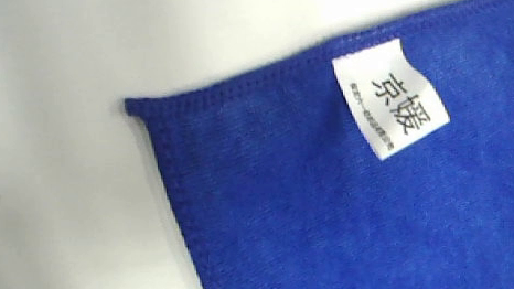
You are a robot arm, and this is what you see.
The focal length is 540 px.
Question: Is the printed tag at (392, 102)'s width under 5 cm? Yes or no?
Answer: Yes.

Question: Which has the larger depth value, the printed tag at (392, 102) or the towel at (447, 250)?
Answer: The towel.

